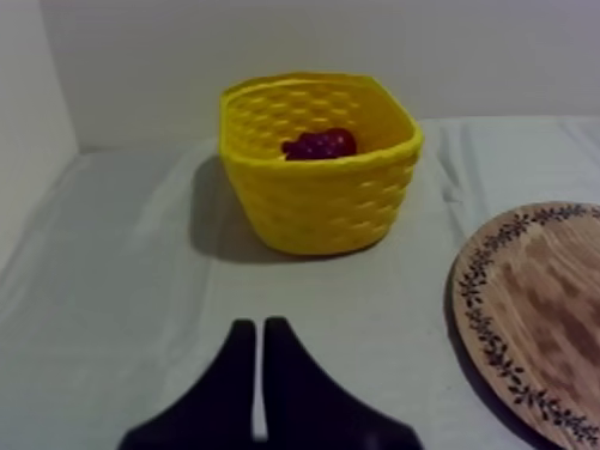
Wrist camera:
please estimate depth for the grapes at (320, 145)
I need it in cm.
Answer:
Roughly 52.1 cm from the viewpoint.
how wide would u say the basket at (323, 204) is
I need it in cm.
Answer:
My estimate is 17.4 cm.
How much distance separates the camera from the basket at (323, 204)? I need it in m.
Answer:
Roughly 0.401 m.
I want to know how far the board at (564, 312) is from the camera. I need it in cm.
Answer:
Estimated at 33.3 cm.
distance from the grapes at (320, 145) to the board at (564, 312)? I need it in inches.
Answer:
Around 12.6 in, point to point.
